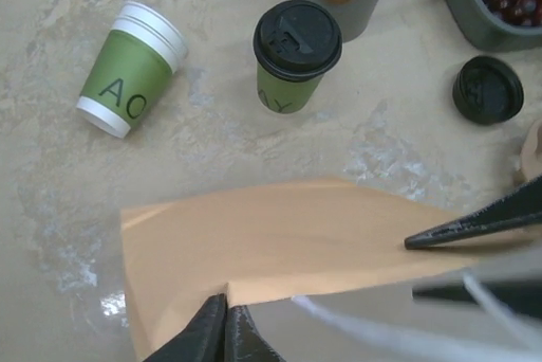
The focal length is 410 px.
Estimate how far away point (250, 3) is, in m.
0.55
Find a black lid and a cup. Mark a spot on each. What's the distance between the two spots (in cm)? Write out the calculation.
Black lid: pixel (297, 37), depth ≈ 41.0 cm
Cup: pixel (144, 50), depth ≈ 44.3 cm
Offset across the image ≈ 16.2 cm
Depth offset = 44.3 - 41.0 = 3.3 cm
Straight-line distance = sqrt(offset across the image^2 + depth offset^2) = sqrt(16.2^2 + 3.3^2) = 16.5 cm
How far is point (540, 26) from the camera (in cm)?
51.3
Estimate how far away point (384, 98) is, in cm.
53.6
